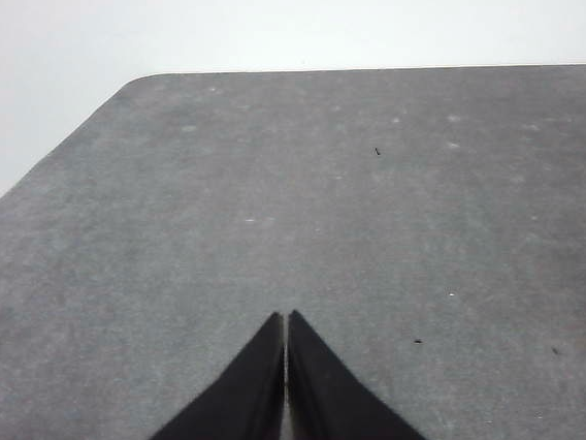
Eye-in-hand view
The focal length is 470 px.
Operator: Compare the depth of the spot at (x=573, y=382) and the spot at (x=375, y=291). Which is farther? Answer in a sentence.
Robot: Out of the spot at (x=573, y=382) and the spot at (x=375, y=291), the one further from the camera is the spot at (x=375, y=291).
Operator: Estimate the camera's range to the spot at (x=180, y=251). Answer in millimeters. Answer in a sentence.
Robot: The spot at (x=180, y=251) sits 343 millimeters from the camera.
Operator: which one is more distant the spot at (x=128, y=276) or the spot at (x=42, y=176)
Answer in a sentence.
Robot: From the camera's viewpoint, the farther of the spot at (x=128, y=276) and the spot at (x=42, y=176) is the spot at (x=42, y=176).
